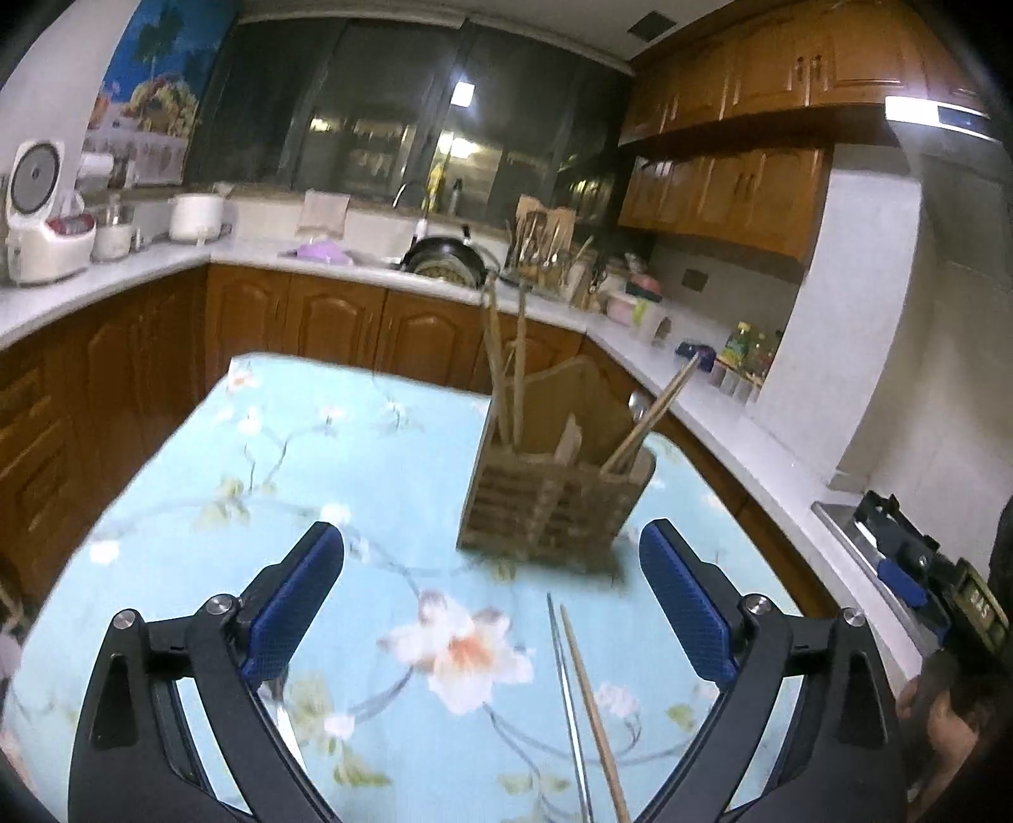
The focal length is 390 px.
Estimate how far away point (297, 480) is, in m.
0.356
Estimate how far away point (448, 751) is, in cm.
17.4
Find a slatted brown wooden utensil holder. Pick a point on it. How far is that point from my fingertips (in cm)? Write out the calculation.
Where the fingertips would meet: pixel (486, 518), depth ≈ 13.1 cm
Slatted brown wooden utensil holder: pixel (529, 507), depth ≈ 32.1 cm
Forward = object depth - fingertip depth = 32.1 - 13.1 = 19.0 cm
Right of the fingertips ≈ 3.6 cm
Down from the fingertips ≈ 4.2 cm
Straight-line distance = √(forward² + right² + down²) = √(19.0² + 3.6² + 4.2²) = 19.8 cm
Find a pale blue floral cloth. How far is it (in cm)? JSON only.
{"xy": [423, 698], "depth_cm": 20.6}
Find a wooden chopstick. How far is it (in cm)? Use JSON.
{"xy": [571, 638], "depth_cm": 27.8}
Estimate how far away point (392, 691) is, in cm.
20.4
